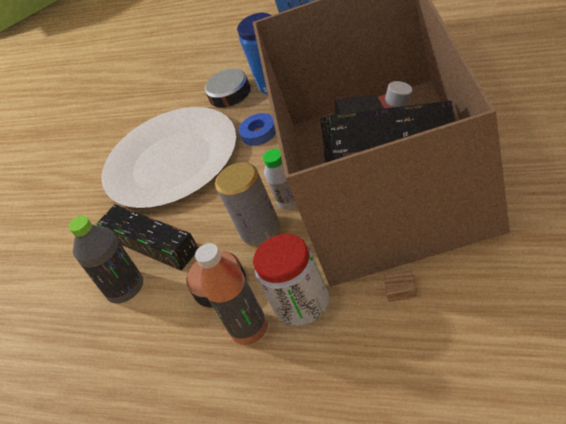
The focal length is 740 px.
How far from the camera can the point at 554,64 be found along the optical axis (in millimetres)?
1227

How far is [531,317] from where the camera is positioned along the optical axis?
0.921 metres

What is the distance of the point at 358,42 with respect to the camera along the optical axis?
121.6 centimetres

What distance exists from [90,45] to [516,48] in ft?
3.226

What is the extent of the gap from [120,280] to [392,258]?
407 millimetres

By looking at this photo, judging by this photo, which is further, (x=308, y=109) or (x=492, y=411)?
(x=308, y=109)

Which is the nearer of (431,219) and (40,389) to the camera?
(431,219)

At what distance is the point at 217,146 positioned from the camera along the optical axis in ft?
4.353

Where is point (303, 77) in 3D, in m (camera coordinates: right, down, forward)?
(0.035, -0.227, 1.247)

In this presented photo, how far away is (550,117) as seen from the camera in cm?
114.7

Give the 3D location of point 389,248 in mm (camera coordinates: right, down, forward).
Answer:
(145, 50, 1009)

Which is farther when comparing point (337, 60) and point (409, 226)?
point (337, 60)

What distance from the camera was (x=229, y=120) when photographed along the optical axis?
1352mm

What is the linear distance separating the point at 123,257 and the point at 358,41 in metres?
0.514

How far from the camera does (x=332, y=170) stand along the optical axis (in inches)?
35.30

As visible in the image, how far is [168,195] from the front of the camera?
4.159 feet

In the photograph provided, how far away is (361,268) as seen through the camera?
1.028 metres

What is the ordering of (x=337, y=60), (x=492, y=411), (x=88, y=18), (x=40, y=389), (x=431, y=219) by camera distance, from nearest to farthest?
1. (x=492, y=411)
2. (x=431, y=219)
3. (x=40, y=389)
4. (x=337, y=60)
5. (x=88, y=18)

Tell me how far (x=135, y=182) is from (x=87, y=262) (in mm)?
288

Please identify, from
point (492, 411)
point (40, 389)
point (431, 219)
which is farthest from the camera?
point (40, 389)

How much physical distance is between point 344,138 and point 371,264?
0.179 m

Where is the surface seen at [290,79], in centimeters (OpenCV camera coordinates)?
(1.3, -22.3, 124.7)

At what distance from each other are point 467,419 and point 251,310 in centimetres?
30.6
